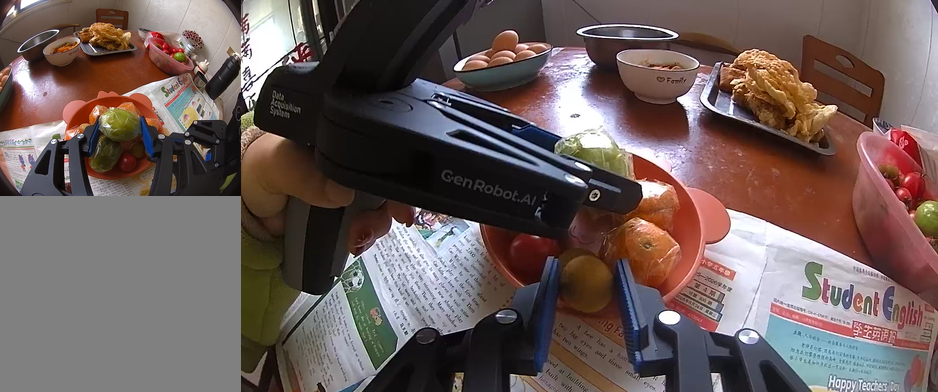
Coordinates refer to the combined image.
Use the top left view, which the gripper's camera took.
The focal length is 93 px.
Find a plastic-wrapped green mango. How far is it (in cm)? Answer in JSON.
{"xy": [119, 124], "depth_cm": 9.1}
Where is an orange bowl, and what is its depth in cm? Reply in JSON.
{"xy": [70, 119], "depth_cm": 12.3}
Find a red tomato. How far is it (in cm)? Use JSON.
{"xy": [127, 161], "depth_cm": 10.0}
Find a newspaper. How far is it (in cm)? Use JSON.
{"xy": [181, 96], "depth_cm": 24.5}
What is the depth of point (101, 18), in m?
0.729
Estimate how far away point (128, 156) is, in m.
0.106
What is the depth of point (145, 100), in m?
0.176
